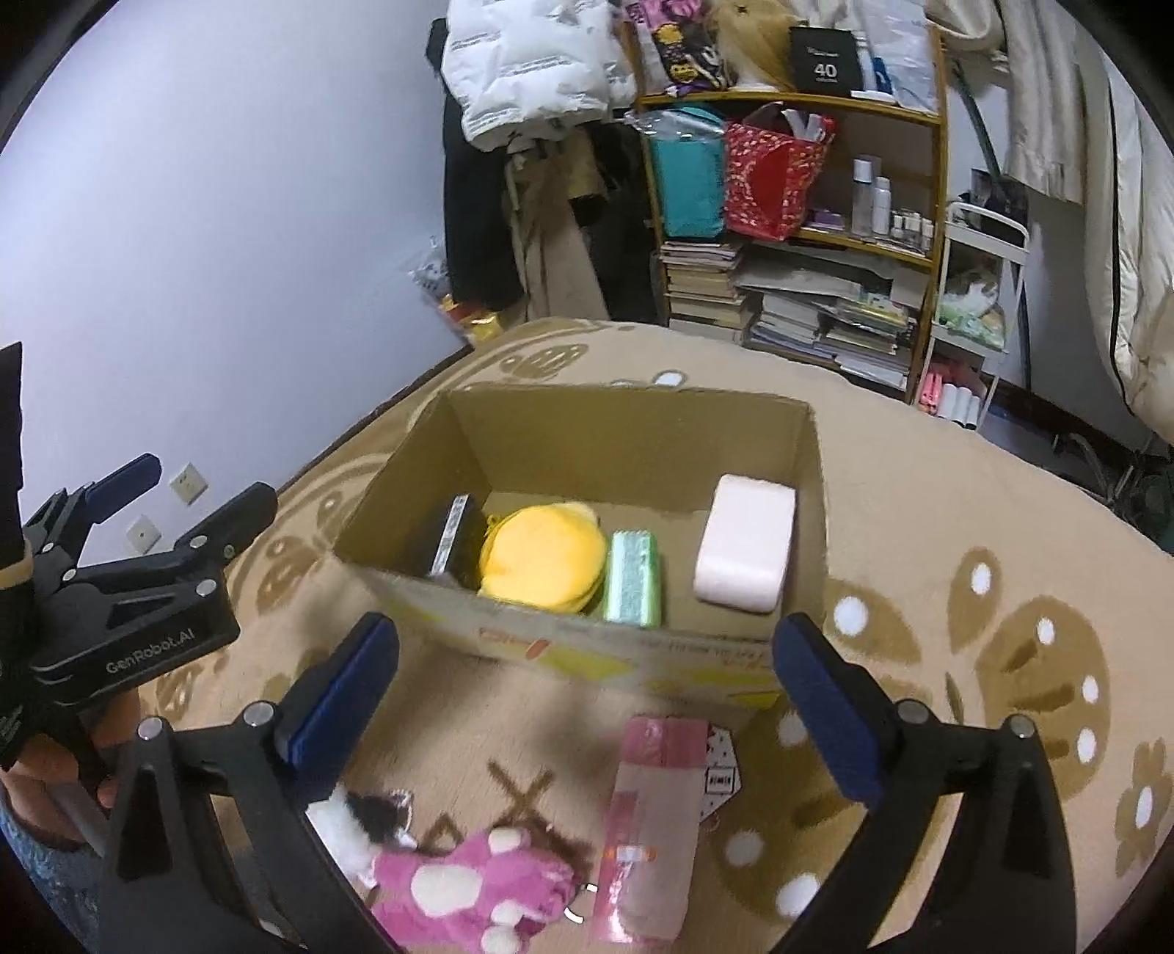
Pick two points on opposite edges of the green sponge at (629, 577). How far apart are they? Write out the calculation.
True span: about 3.2 cm
Edge pixels: (605, 577), (663, 579)
Apparent span = sqrt((663 - 605)^2 + (579 - 577)^2) = 58 px
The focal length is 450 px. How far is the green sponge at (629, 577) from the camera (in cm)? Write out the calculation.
Distance from the camera = focal length * true span / apparent span = 450 * 3.2 / 58 = 24.8 cm
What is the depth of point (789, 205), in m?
0.725
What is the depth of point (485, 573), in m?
0.275
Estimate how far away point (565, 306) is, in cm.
117.3
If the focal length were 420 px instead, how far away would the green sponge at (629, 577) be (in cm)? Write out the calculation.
Distance from the camera = focal length * true span / apparent span = 420 * 3.2 / 58 = 23.2 cm
